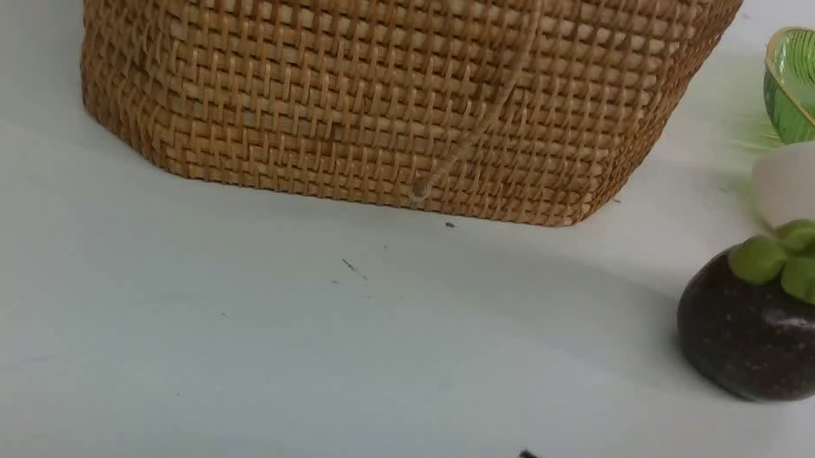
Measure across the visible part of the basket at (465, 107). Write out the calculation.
Physical span ~ 24.9 cm
Edge pixels: (90, 112), (671, 112)
Span in the image = 671 - 90 = 581 px
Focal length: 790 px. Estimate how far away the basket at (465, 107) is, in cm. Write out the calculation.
Depth = focal length * physical span / span in the image = 790 * 24.9 / 581 = 33.9 cm
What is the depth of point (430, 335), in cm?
30.7
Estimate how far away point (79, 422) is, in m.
0.234
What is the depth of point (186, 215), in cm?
31.8
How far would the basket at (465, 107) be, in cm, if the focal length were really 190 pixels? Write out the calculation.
Depth = focal length * physical span / span in the image = 190 * 24.9 / 581 = 8.1 cm
